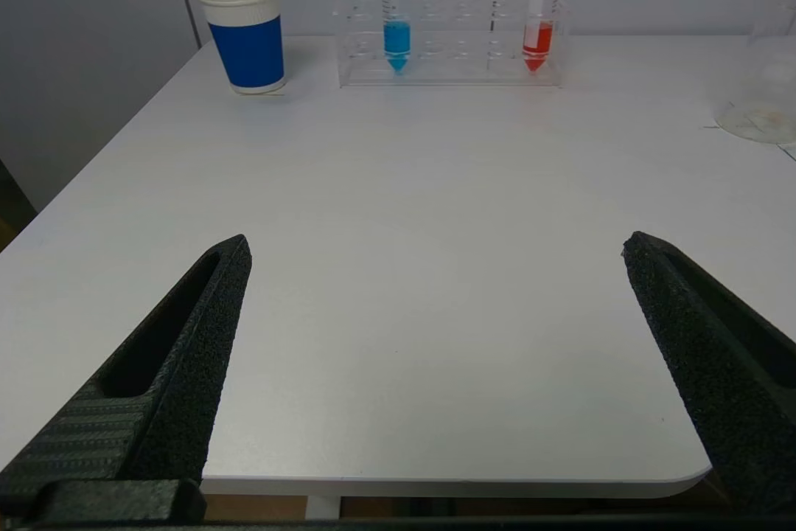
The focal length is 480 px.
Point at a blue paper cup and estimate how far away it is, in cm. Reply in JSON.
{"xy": [251, 56], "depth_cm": 48.5}
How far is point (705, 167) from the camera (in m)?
0.394
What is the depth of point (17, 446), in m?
0.224
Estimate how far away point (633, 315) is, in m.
0.276
